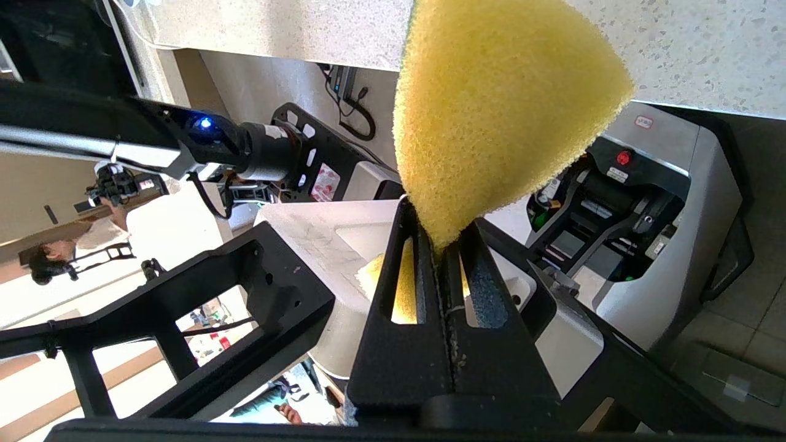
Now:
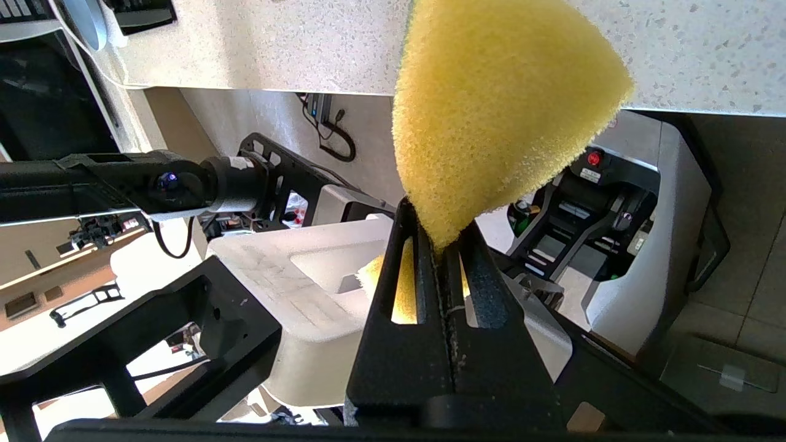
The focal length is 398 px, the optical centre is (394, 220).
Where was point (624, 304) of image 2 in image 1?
[637, 306]
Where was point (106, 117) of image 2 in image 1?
[133, 75]
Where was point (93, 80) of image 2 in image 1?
[122, 37]
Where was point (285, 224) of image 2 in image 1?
[314, 198]
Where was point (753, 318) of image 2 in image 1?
[765, 332]
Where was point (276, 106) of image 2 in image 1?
[298, 78]
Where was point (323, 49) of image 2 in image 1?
[377, 23]
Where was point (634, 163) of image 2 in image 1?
[664, 166]
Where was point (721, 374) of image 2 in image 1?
[725, 383]
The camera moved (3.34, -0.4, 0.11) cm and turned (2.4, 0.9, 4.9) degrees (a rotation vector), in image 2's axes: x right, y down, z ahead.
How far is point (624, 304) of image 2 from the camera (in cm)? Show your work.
In image 1: (637, 306)
Lens distortion: small
Without the rotation = (637, 306) rotated by (-2.4, -0.9, -4.9) degrees = (638, 302)
Disparity in x = 638 - 624 = 14 px
Pixels from centre = 638 - 394 = 244 px
Depth = (focal length · move right - pixels from centre · move ahead) / disparity = (398 · 3.34 - 244 · 0.11) / 14 = (1329.32 - 26.84) / 14 = 1302.48 / 14 = 93.0 cm
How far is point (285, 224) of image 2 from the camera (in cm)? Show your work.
In image 1: (314, 198)
Lens distortion: small
Without the rotation = (314, 198) rotated by (-2.4, -0.9, -4.9) degrees = (307, 222)
Disparity in x = 307 - 285 = 22 px
Pixels from centre = 307 - 394 = -87 px
Depth = (focal length · move right - pixels from centre · move ahead) / disparity = (398 · 3.34 - (-87) · 0.11) / 22 = (1329.32 - (-9.57)) / 22 = 1338.89 / 22 = 60.9 cm
